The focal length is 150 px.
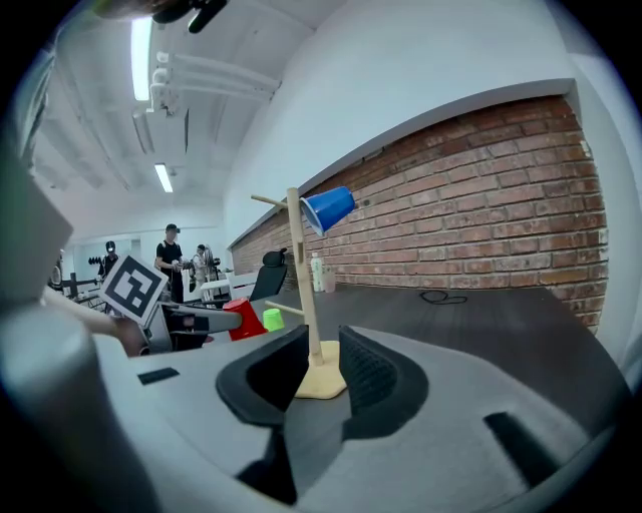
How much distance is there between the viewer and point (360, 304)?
1.854ft

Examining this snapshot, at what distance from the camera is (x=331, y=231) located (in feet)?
3.228

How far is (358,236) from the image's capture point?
82.8cm

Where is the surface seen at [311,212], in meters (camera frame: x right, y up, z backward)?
(-0.018, 0.065, -0.249)

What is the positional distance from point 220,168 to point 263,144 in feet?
7.768

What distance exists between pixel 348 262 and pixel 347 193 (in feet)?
2.235

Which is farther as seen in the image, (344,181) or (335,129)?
(344,181)

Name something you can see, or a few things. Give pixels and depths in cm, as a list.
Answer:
- mug tree [305, 291]: 25.0 cm

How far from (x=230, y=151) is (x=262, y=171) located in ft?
6.235

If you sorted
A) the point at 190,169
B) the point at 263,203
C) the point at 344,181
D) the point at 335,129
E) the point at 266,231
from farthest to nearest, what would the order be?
the point at 190,169, the point at 266,231, the point at 263,203, the point at 344,181, the point at 335,129

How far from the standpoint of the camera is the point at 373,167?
0.702m

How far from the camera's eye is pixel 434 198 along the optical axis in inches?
20.25

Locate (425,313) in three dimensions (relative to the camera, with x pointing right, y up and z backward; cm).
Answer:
(31.4, -18.7, -38.6)

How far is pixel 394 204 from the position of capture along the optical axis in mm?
652

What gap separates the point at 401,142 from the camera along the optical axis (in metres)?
0.568

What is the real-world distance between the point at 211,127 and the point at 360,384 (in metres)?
3.277

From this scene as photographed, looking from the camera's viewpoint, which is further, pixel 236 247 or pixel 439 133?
pixel 236 247

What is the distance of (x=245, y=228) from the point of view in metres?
2.119
